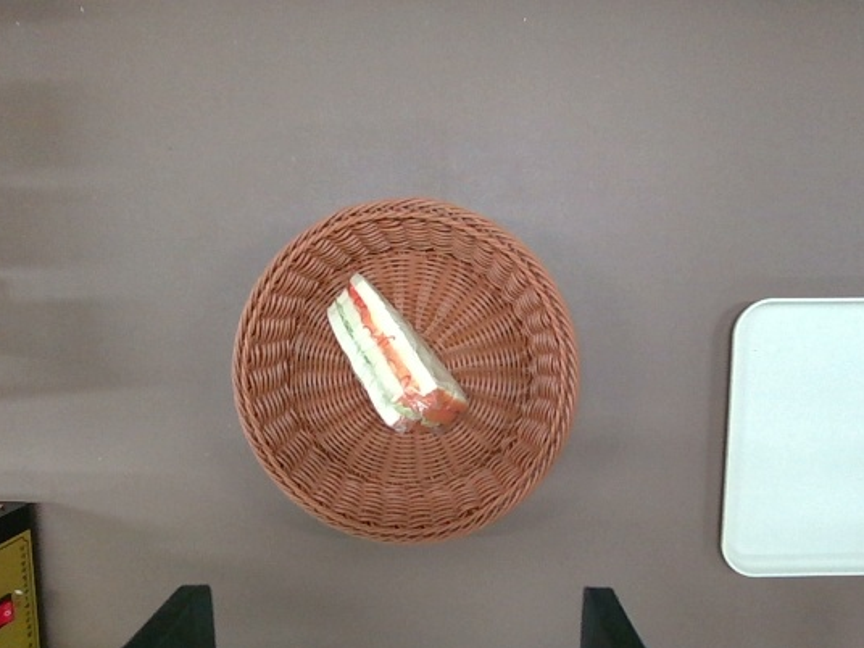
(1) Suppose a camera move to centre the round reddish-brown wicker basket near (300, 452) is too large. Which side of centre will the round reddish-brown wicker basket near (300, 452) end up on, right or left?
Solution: right
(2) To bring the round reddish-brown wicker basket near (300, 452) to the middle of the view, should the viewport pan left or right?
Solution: left
